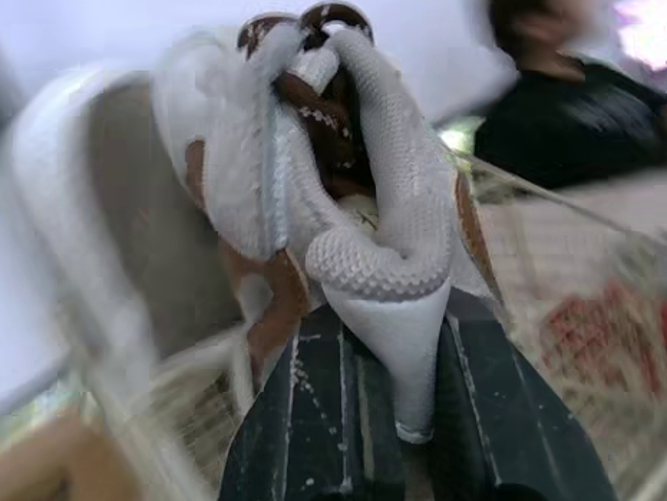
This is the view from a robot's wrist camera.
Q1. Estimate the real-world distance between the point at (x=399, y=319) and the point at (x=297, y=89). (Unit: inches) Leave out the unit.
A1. 1.7

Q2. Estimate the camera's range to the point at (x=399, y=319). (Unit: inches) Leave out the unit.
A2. 2.8

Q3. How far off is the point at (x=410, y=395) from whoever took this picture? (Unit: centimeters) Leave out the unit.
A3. 7.4

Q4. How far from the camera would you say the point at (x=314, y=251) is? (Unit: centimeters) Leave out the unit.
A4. 7.5

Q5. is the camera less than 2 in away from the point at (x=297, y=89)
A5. No.

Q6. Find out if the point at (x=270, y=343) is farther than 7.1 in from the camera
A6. No.

